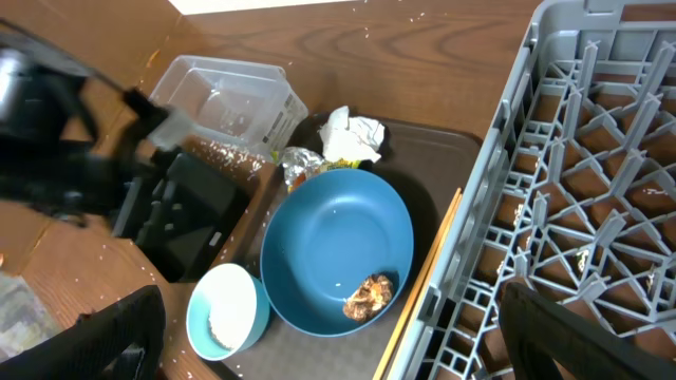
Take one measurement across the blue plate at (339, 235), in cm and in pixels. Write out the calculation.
Actual size ≈ 20.0 cm
Edges: (284, 319), (390, 187)
Apparent size = √((390 - 284)² + (319 - 187)²) = 169 px
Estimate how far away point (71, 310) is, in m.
0.673
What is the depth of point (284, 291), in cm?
43.6
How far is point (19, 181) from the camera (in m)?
0.258
